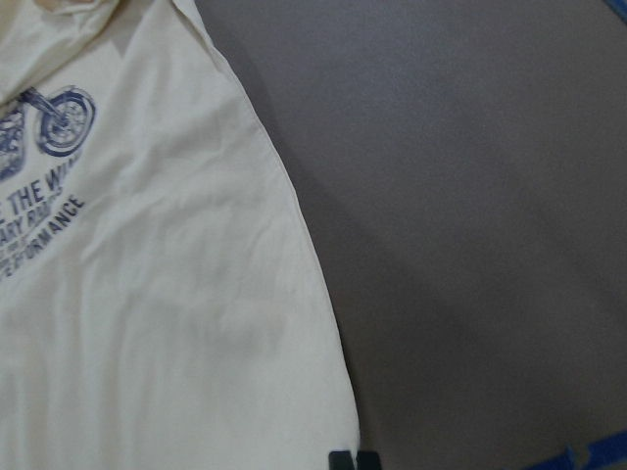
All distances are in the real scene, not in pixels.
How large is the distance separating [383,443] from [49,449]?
193 mm

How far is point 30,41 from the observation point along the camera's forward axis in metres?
0.334

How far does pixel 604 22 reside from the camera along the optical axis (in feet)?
0.766

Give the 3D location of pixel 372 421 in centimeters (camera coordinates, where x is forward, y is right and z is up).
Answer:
(21.8, 2.8, -9.0)

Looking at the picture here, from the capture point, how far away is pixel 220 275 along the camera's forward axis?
257 mm

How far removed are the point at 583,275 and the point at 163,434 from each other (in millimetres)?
227

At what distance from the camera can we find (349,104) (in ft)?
0.863

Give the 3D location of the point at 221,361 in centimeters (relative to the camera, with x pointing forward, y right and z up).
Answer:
(24.5, -5.0, -6.9)

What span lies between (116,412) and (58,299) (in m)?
0.079

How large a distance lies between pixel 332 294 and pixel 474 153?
0.105 m

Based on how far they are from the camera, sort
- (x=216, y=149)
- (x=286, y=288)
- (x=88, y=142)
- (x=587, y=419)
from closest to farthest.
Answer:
(x=587, y=419) < (x=286, y=288) < (x=216, y=149) < (x=88, y=142)

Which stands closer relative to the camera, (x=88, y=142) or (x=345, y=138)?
(x=345, y=138)

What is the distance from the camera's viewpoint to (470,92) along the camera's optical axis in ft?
0.802

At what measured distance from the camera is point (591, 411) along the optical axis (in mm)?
195

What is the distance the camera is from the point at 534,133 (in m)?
0.230

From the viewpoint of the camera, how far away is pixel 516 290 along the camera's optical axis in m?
0.215

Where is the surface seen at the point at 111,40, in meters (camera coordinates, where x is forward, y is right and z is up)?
(0.324, -0.146, 0.138)

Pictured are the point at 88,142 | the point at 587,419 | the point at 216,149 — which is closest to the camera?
the point at 587,419

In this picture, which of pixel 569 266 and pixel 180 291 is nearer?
pixel 569 266

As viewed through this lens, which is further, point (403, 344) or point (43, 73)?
point (43, 73)

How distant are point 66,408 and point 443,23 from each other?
0.312 meters

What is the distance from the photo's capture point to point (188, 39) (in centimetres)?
30.7
